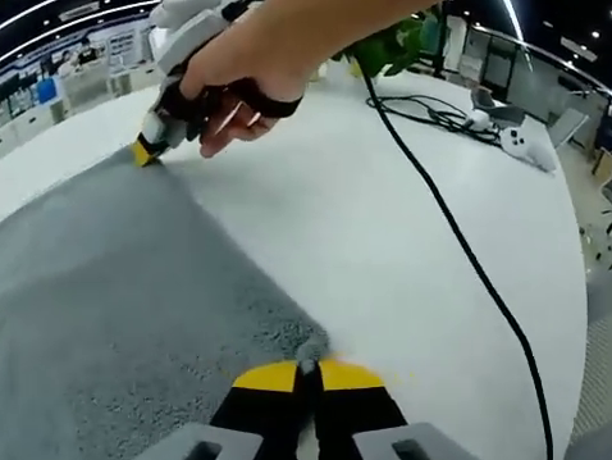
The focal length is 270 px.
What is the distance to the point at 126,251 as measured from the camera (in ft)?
0.559

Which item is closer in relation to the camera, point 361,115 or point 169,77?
point 169,77

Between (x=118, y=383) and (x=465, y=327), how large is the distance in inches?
8.04

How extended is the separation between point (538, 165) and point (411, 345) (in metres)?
0.522

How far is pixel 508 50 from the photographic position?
3800mm

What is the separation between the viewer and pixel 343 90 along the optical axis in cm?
62.0

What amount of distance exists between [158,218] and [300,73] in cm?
15.5

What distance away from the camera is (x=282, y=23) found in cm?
12.9

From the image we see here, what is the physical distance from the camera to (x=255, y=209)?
222 mm

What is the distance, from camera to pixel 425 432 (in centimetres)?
5.2

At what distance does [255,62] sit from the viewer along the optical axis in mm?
154

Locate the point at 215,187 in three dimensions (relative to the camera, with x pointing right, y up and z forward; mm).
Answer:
(-85, 40, 245)

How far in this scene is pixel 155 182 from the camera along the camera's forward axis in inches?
9.63

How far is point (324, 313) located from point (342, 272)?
3.4 cm

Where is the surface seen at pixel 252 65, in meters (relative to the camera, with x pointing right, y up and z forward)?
(-0.037, 0.110, 0.157)

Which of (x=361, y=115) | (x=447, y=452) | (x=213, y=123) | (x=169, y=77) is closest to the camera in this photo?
(x=447, y=452)

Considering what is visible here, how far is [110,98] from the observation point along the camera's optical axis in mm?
1726

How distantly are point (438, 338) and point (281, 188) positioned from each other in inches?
7.09

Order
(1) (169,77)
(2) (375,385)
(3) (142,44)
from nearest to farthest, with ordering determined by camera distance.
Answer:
(2) (375,385)
(1) (169,77)
(3) (142,44)

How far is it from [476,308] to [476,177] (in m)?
0.223

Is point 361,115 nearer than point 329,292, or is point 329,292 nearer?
point 329,292

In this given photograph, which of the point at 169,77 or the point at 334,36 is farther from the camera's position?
the point at 169,77

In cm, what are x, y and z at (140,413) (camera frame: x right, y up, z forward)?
(-8.2, -8.6, 9.0)
